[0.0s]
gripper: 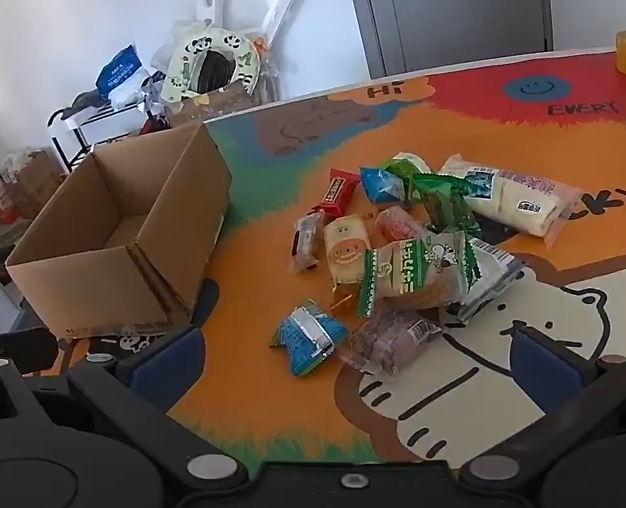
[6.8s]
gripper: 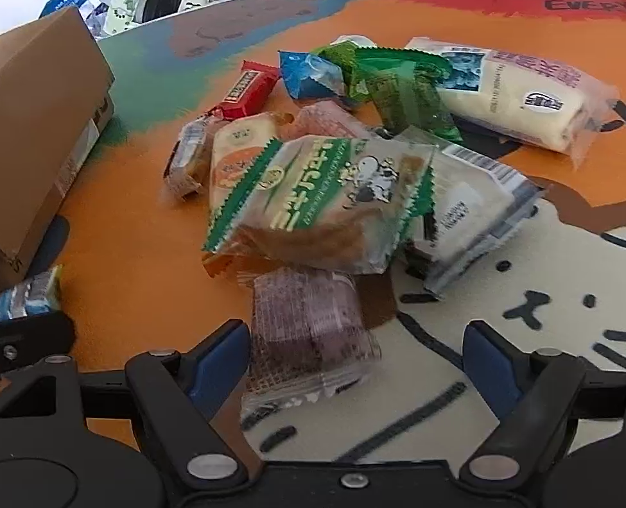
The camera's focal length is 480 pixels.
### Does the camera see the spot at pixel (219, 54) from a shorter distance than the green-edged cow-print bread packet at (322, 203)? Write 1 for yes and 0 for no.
0

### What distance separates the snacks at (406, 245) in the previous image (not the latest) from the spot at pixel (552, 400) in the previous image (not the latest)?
~23.3 cm

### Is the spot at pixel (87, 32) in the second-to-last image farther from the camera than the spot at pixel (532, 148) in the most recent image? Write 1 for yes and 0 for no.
1

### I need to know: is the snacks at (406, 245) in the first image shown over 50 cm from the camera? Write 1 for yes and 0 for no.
0

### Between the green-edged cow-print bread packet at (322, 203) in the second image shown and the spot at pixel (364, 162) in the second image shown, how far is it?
~2.1 cm

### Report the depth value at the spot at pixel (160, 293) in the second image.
~21.1 cm

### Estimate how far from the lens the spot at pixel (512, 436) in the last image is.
~6.4 cm

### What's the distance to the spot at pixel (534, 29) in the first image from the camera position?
~179.3 cm

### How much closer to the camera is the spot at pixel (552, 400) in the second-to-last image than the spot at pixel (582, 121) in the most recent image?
10.2 cm

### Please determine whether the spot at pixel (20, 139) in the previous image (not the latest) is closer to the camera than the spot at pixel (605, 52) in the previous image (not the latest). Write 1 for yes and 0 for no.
0

